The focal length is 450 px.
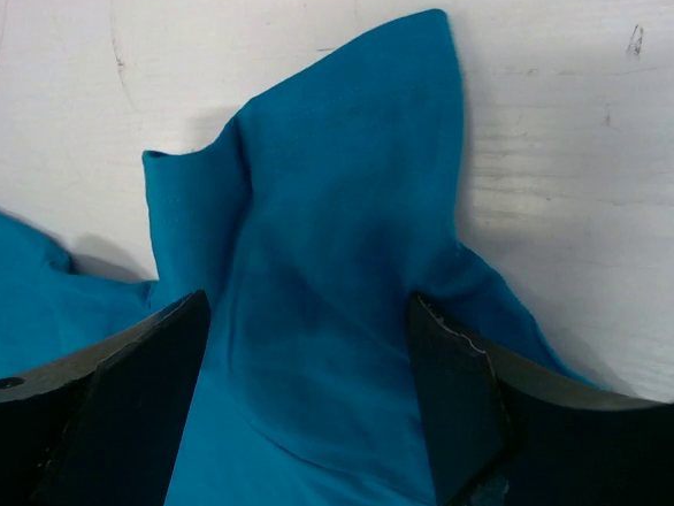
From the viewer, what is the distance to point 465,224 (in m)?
0.139

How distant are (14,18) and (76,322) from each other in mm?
159

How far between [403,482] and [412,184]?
0.100m

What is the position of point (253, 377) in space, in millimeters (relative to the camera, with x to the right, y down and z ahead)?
(-31, 47, 167)

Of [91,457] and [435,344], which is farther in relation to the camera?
[435,344]

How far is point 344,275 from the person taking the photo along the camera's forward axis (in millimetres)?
152

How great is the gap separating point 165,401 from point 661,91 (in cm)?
14.4

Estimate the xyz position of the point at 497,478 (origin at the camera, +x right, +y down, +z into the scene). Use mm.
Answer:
(26, 37, 73)

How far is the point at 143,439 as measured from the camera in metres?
0.095

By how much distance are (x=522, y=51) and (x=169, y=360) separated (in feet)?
0.411

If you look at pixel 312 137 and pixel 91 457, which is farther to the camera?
pixel 312 137

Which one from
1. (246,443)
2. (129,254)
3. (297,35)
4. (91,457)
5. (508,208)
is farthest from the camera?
(129,254)

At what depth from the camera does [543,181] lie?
0.128 metres

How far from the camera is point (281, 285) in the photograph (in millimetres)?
163

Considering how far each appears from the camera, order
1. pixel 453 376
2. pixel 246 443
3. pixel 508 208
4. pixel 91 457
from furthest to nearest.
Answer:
pixel 246 443, pixel 508 208, pixel 453 376, pixel 91 457

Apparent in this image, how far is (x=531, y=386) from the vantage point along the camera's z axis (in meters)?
0.074

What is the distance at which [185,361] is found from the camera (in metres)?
0.123

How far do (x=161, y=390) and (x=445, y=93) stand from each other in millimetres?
111

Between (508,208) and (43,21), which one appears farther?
(43,21)

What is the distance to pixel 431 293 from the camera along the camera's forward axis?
0.463 ft

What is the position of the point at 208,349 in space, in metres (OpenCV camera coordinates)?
(-0.051, 0.038, 0.177)

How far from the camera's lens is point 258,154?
0.533ft

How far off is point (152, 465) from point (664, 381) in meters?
0.132
